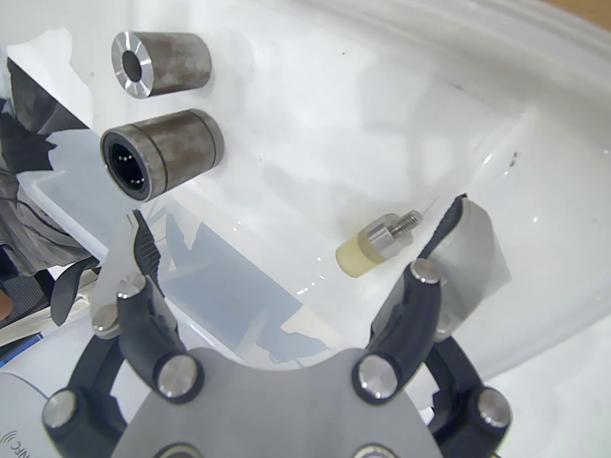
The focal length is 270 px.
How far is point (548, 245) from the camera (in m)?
0.134
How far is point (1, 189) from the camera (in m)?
0.544
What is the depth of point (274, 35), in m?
0.158
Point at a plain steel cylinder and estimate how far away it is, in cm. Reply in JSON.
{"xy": [152, 63], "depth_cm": 15.4}
